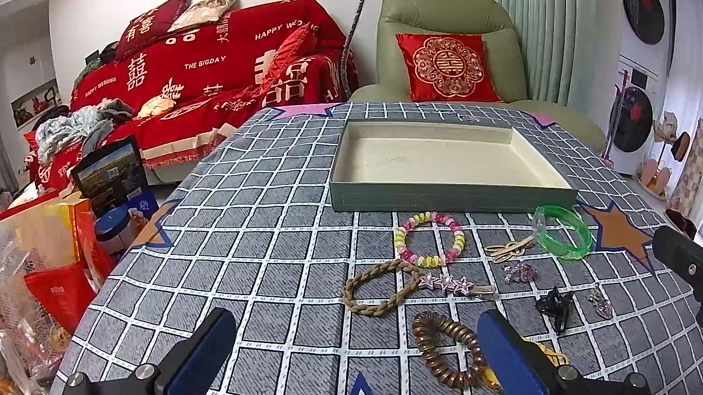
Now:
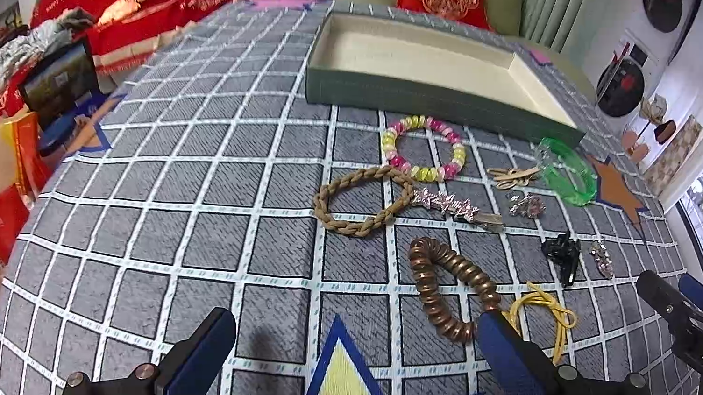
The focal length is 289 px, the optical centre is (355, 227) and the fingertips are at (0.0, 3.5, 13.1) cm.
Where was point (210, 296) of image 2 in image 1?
[264, 361]
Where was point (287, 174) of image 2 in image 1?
[321, 272]
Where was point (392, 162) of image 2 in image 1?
[402, 255]
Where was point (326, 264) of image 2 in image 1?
[352, 337]
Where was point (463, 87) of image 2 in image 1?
[463, 180]
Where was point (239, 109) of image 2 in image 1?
[279, 219]
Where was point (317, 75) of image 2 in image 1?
[340, 188]
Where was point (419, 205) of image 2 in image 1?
[424, 287]
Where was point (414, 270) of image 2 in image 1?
[416, 335]
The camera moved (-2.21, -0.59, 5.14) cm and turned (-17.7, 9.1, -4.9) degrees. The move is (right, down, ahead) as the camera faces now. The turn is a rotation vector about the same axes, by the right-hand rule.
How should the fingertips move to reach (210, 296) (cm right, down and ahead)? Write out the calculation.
Match in image 1: (264, 361)
Lens distortion: too large to triangulate
Depth ~ 13.6 cm
Right of the camera ~ -7.7 cm
Down from the camera ~ 3.6 cm
Offset = (right, down, depth) - fingertips = (-7.7, 3.6, 13.6) - (0.0, 3.5, 13.1) = (-7.7, 0.1, 0.5) cm
Between the fingers? no
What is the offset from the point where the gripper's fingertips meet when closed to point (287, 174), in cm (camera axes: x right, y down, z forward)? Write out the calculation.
Match in image 1: (321, 272)
Lens distortion: too large to triangulate
Depth ~ 18.2 cm
Right of the camera = (x - centre x) * depth / focal length = (287 - 355) * 18.2 / 289 = -4.3 cm
Down from the camera = (y - centre y) * depth / focal length = (174 - 227) * 18.2 / 289 = -3.3 cm
Offset = (right, down, depth) - fingertips = (-4.3, -3.3, 18.2) - (0.0, 3.5, 13.1) = (-4.3, -6.8, 5.1) cm
Between the fingers? no
